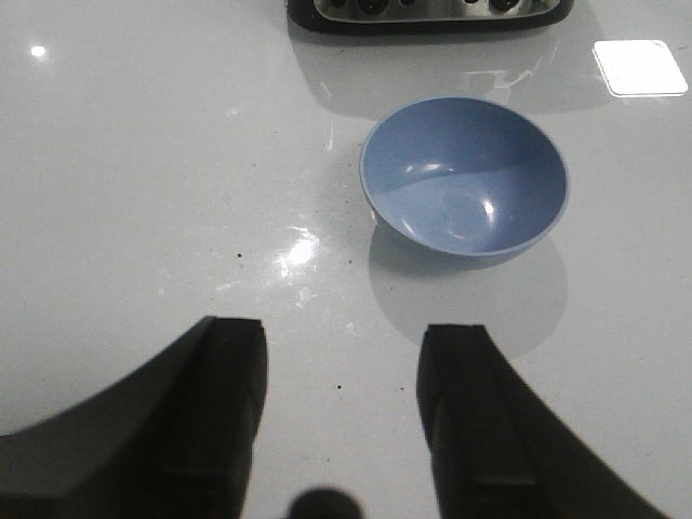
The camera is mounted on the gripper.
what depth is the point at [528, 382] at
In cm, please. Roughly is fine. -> 32 cm
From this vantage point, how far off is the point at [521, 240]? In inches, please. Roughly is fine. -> 13 in
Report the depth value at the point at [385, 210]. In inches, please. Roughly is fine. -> 15 in
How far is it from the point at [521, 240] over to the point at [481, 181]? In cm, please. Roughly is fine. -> 8 cm
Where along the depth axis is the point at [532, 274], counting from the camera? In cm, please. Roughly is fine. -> 37 cm
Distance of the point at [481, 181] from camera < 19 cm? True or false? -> false
